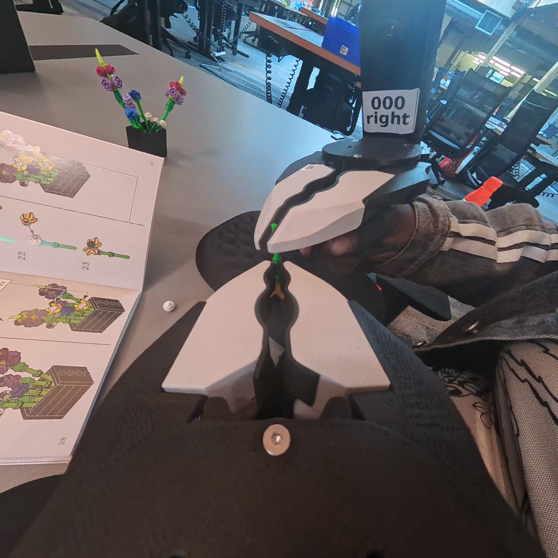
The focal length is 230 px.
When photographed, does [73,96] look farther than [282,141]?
No

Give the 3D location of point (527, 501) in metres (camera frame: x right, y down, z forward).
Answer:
(0.145, 0.130, 0.137)

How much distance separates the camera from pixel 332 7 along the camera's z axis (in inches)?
182.72

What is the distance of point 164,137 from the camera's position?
0.921 ft

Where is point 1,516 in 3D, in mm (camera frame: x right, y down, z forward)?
(-103, 88, 87)

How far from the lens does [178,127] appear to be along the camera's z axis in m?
0.358

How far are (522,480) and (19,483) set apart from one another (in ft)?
0.885

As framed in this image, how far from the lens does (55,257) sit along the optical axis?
0.521 feet

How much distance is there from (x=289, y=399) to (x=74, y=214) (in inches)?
7.57

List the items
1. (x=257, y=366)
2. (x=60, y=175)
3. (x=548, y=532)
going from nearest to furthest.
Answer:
(x=257, y=366) < (x=548, y=532) < (x=60, y=175)

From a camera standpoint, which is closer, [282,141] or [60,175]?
[60,175]

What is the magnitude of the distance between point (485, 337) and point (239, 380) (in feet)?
0.709

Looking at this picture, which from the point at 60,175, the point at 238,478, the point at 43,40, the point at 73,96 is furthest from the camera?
the point at 43,40

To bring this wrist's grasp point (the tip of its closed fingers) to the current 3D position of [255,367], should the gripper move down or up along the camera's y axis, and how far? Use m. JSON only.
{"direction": "down", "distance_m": 0.035}

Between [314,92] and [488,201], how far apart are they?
6.546 feet

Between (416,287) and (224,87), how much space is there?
24.18 inches

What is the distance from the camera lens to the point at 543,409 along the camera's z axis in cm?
14.8

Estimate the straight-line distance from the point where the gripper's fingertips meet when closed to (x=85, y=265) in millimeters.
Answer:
136

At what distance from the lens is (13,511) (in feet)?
0.290

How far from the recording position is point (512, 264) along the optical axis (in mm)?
215

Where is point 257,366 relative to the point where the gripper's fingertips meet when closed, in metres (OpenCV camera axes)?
(-0.006, 0.035, -0.074)

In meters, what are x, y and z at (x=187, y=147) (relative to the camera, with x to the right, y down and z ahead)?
(-0.128, -0.185, 0.330)

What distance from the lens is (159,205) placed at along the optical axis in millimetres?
241

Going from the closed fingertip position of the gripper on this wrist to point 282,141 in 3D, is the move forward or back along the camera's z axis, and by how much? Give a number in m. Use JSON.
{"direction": "forward", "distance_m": 0.316}

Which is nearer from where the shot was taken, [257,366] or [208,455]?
[208,455]

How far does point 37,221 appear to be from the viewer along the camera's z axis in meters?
0.154

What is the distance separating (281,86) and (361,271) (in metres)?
4.262
